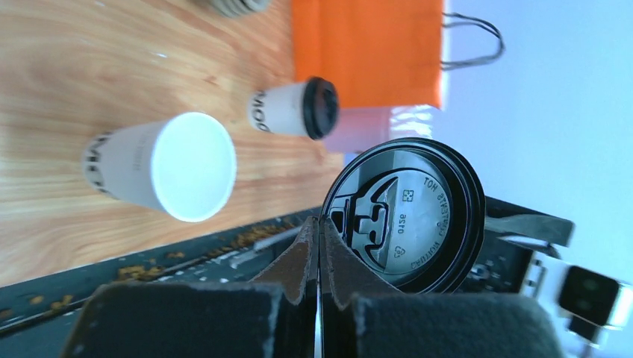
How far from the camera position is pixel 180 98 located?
1.230 feet

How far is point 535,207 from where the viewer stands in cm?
76.6

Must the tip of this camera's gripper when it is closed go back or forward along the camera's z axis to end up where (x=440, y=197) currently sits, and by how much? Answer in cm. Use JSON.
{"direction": "forward", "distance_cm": 1.9}

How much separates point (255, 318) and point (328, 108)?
1.491 feet

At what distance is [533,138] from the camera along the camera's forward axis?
0.758 m

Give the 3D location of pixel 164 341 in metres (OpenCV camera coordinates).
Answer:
(-0.015, 0.015, 0.030)

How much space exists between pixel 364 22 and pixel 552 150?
54.5cm

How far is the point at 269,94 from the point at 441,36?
276 millimetres

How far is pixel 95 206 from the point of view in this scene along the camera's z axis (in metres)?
0.295

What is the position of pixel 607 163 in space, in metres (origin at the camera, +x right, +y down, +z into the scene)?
(0.629, -0.041, 0.704)

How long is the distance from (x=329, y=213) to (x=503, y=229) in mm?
171

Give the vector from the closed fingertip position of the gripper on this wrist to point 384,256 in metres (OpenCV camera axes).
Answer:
(0.034, 0.021, 0.019)

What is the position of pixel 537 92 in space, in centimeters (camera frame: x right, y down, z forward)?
(50.4, -21.0, 75.0)

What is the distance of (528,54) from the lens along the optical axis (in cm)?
75.3

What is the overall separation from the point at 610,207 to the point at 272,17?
2.665 ft

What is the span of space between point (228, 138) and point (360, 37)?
0.358m

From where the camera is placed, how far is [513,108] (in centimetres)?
77.2

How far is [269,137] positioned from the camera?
1.801ft

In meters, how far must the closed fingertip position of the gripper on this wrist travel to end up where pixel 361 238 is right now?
0.028

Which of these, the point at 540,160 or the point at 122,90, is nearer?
the point at 122,90

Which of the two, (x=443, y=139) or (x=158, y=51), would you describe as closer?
(x=158, y=51)

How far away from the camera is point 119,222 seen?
31.7cm

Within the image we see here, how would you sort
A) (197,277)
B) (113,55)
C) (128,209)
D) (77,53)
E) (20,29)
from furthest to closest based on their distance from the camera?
(197,277) > (128,209) > (113,55) > (77,53) > (20,29)

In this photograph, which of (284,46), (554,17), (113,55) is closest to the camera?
(113,55)

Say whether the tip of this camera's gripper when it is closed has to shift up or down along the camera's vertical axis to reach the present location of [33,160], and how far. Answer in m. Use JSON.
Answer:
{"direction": "up", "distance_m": 0.034}

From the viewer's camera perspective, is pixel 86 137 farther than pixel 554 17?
No

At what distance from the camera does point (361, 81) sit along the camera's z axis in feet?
1.844
